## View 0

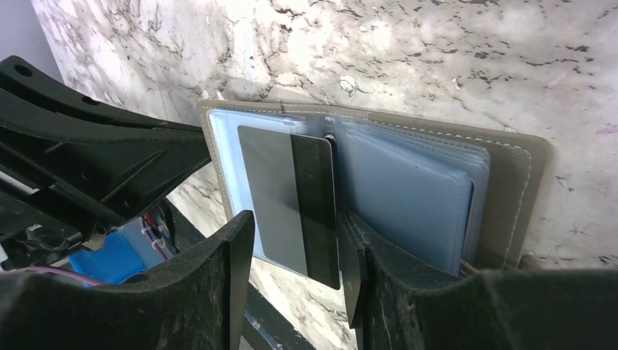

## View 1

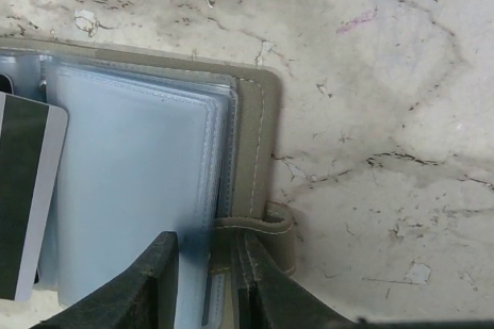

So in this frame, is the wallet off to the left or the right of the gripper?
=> left
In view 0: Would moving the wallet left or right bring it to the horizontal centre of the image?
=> left
